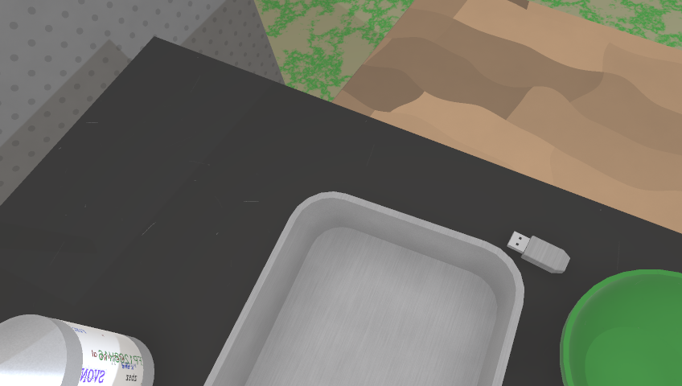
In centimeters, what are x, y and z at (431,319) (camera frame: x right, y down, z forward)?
(6.4, 8.9, 29.8)

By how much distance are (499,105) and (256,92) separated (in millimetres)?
226

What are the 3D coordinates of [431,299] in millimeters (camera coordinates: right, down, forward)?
(65, 76, 304)

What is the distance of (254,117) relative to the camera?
401 millimetres

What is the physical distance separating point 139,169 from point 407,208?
248mm

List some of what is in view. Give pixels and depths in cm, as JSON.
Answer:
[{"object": "bottle", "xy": [70, 355], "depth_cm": 23.4}, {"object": "USB stick", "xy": [540, 252], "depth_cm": 30.2}, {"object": "bowl", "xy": [626, 332], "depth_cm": 27.7}]

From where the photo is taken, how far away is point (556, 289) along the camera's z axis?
0.981 ft

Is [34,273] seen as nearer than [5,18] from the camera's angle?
Yes

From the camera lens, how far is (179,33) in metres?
0.647

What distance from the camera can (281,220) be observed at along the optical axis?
351mm

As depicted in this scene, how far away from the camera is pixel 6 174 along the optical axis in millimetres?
536

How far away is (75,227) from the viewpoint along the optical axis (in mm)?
374

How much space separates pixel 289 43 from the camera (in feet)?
4.189

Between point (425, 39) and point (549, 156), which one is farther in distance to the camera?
point (425, 39)

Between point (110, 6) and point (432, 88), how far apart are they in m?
0.432

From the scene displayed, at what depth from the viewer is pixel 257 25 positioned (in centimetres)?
77.8

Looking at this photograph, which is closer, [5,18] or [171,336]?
[171,336]

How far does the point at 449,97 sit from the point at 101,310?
34.2 cm
